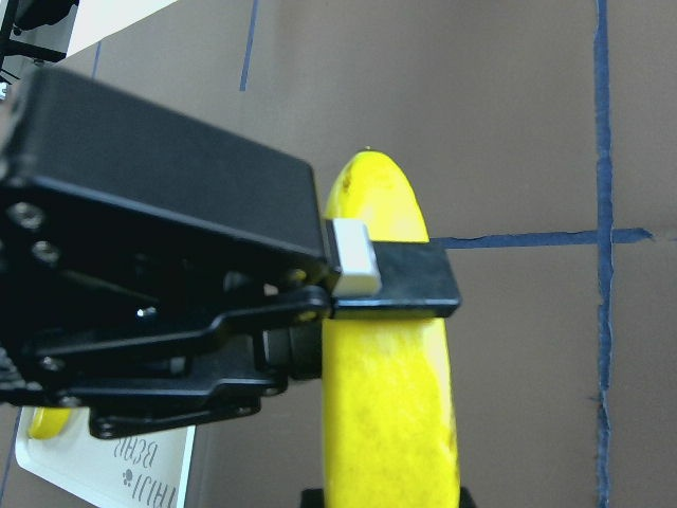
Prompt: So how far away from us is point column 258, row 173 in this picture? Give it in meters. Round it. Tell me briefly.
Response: Its depth is about 0.10 m.

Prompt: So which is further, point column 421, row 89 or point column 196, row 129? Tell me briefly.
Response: Point column 421, row 89.

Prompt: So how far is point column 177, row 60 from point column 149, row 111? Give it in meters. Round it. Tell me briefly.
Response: 0.70 m

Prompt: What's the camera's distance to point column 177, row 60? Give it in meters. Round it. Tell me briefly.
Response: About 0.71 m.

